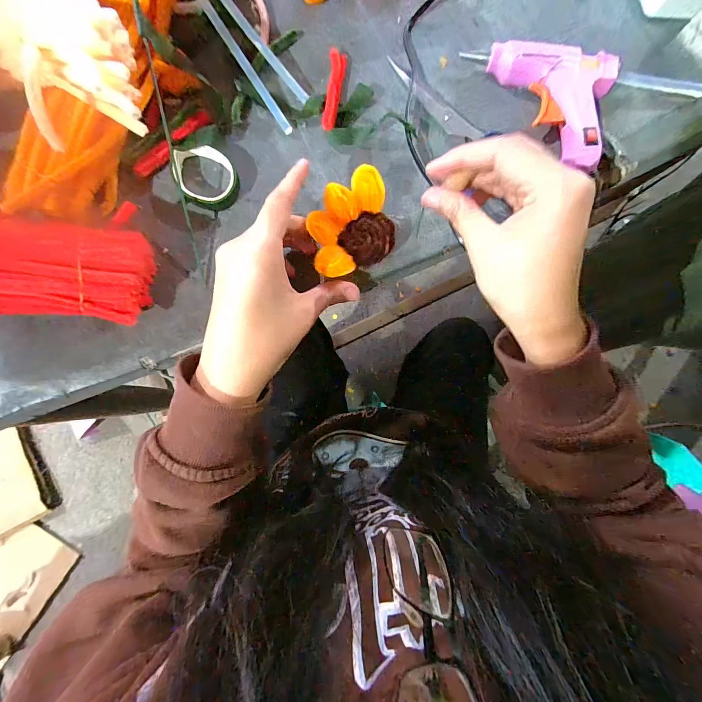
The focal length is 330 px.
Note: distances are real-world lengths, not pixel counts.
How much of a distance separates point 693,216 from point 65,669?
652mm

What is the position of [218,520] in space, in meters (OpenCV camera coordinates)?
(-0.094, 0.121, 0.238)

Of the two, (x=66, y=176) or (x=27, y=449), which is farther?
(x=27, y=449)

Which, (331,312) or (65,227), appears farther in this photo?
(331,312)

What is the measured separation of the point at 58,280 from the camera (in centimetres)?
21.7

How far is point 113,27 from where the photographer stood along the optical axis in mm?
208

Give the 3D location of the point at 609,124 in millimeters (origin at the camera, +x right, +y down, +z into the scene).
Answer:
(218, -191, 282)

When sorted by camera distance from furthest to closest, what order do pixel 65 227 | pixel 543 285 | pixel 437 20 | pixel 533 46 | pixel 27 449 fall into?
pixel 27 449, pixel 437 20, pixel 533 46, pixel 65 227, pixel 543 285

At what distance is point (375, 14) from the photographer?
29.6 cm

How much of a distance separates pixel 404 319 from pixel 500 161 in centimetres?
85.8

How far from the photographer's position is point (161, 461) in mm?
213

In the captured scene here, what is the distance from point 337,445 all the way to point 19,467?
1.118 meters

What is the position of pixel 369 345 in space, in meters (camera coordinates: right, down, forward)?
(0.056, -0.016, 1.018)

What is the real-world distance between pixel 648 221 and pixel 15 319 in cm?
61.7

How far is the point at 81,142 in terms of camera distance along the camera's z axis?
0.763 feet

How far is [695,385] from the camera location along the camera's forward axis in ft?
3.315

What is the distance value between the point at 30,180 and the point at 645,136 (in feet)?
1.515

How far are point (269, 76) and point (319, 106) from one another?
0.160ft

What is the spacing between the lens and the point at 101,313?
0.753ft

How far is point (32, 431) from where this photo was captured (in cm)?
94.8

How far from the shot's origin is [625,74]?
0.282 m

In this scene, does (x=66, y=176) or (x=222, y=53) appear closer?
(x=66, y=176)

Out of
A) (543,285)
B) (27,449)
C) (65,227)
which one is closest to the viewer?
(543,285)
